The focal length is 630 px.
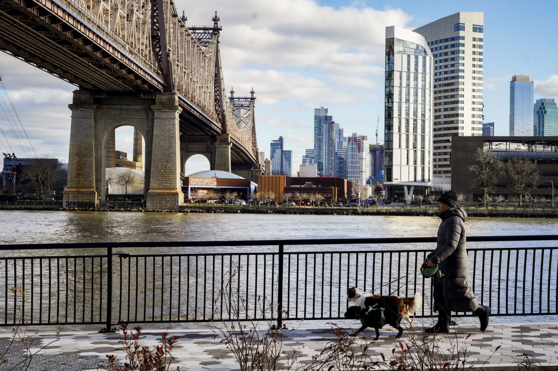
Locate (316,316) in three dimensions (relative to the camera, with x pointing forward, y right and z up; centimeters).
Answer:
(1320, 78, -273)

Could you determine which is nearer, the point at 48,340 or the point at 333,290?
the point at 48,340

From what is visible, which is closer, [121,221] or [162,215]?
[121,221]

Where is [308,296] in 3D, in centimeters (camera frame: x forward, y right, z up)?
(1583, 73, -278)

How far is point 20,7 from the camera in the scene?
3903 cm

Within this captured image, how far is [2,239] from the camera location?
36.0 meters

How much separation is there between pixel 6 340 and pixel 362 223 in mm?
60336

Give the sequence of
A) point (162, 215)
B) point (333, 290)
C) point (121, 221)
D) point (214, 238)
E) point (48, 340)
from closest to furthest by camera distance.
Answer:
point (48, 340) < point (333, 290) < point (214, 238) < point (121, 221) < point (162, 215)

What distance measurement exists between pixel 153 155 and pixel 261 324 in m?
69.6

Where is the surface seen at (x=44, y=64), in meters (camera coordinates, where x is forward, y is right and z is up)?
(57.88, -21.42, 11.07)

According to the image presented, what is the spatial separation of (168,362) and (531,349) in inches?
155

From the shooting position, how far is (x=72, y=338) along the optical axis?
7.47 meters

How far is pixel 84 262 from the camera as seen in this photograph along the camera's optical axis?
8875 millimetres

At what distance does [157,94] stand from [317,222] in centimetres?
2470

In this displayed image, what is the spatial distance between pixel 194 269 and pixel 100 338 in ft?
45.0

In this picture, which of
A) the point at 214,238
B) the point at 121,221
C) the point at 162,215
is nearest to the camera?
the point at 214,238

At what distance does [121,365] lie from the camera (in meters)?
6.03

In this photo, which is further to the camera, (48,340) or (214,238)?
(214,238)

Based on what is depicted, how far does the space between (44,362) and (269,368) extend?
273cm

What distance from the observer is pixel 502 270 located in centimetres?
2397

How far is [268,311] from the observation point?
43.0 feet

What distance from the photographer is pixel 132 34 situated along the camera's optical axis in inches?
2687

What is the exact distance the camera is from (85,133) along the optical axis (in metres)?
78.4
